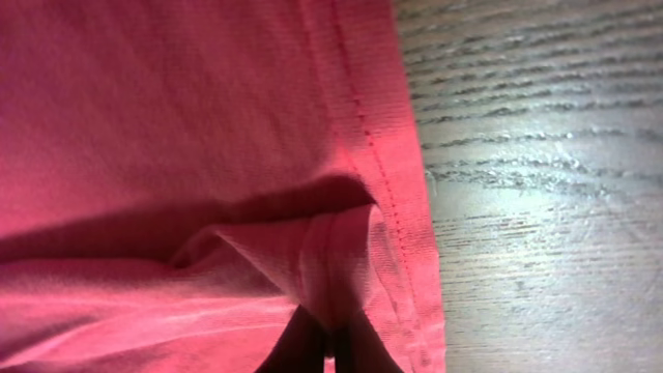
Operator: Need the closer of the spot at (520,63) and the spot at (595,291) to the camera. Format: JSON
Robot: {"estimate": "spot at (520,63)"}
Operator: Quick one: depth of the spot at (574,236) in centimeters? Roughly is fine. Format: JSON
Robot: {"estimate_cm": 9}
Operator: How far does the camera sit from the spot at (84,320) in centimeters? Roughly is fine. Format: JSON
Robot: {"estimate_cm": 12}
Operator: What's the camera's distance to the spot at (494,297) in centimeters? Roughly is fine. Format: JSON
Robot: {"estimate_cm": 10}
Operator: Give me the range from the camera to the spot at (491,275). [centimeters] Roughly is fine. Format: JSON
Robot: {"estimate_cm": 10}
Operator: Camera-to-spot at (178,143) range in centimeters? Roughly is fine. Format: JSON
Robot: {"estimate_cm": 8}
